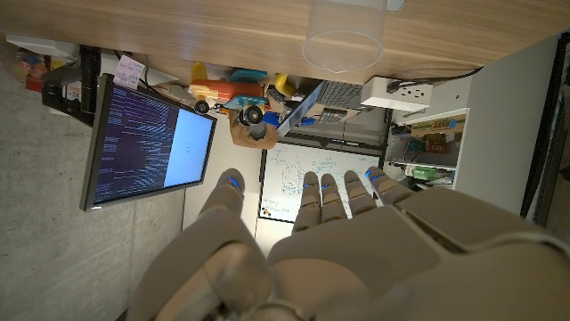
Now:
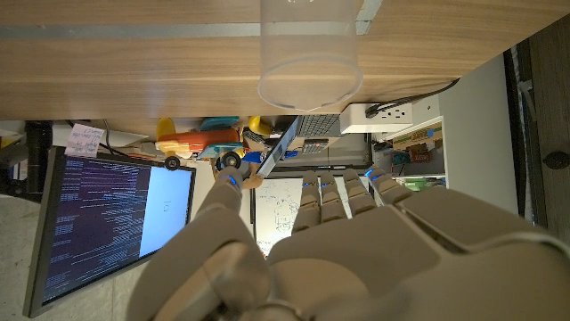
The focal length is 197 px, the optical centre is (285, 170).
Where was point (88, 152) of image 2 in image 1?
[131, 83]
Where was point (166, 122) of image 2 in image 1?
[199, 67]
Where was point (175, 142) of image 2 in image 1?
[207, 87]
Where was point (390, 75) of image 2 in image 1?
[416, 53]
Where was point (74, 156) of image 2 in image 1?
[120, 85]
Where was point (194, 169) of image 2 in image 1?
[215, 120]
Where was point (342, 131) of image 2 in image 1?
[362, 102]
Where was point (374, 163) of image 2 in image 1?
[388, 146]
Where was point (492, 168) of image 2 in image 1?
[505, 170]
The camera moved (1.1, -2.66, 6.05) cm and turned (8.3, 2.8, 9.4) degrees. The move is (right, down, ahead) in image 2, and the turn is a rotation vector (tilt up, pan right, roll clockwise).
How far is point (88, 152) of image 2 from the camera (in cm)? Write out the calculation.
Same point in image 1: (131, 83)
Lens distortion: small, but non-square pixels can throw off triangulation
Depth by eye ≈ 54.1 cm
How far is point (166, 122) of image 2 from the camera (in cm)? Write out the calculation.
Same point in image 1: (199, 67)
Lens distortion: small, but non-square pixels can throw off triangulation
Depth by eye ≈ 56.7 cm
